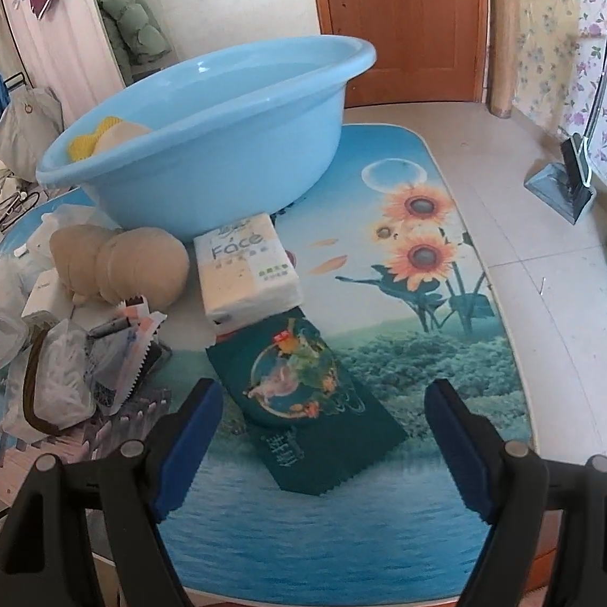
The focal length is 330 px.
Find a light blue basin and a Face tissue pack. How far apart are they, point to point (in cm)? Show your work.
Light blue basin: at (272, 120), depth ≈ 13.5 cm
Face tissue pack: at (248, 279), depth ≈ 14.8 cm
Offset in the image plane ≈ 7.4 cm
Depth offset = 14.8 - 13.5 = 1.3 cm
Distance = √(offset in the image plane² + depth offset²) = √(7.4² + 1.3²) = 7.5 cm
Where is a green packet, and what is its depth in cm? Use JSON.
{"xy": [317, 426], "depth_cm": 11.9}
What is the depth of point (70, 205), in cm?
22.0
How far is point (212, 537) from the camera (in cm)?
9.8
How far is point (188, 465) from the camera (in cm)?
7.6
